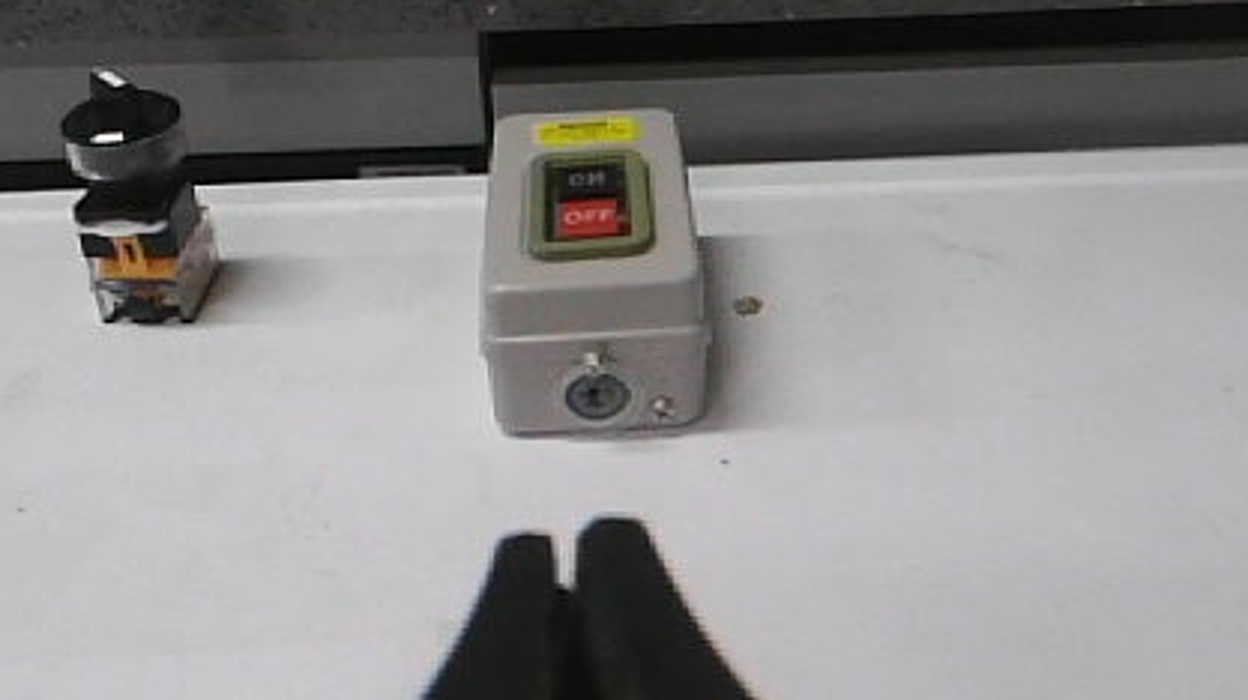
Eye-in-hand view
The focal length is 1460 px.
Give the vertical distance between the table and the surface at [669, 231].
approximately 2in

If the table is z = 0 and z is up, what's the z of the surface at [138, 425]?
approximately 0in

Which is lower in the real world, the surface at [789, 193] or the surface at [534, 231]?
the surface at [789, 193]

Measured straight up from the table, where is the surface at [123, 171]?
approximately 2in

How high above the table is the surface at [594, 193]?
approximately 2in

